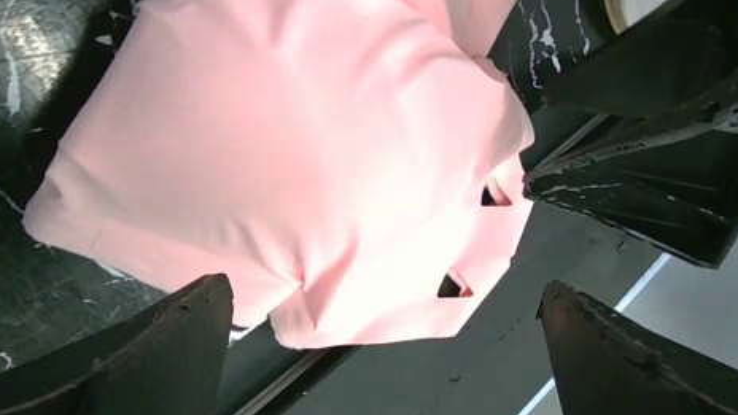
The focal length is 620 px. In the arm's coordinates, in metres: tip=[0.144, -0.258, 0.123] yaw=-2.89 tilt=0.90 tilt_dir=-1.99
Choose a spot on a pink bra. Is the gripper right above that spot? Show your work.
Pink bra: pixel (301, 124)
Going straight down, the gripper lands at: (261, 234)
Error right in the image ≈ 0.010 m
Error up in the image ≈ 0.036 m
Image right, in the arm's axes = (cos(yaw), sin(yaw)) = (cos(-2.89), sin(-2.89)) = (-0.969, -0.249)
Image up, in the arm's axes = (-sin(yaw), cos(yaw)) = (0.249, -0.969)
Move = error right · image right + error up · image up = 0.010 · (-0.969, -0.249) + 0.036 · (0.249, -0.969) = (-0.001, -0.037) m
Target = tip + move = (0.144, -0.258) + (-0.001, -0.037) = (0.143, -0.295) m
Distance to move = √((-0.001)² + (-0.037)²) = 0.037 m
Lined up (within 0.02 m)? 0.037 ≥ 0.02, so no
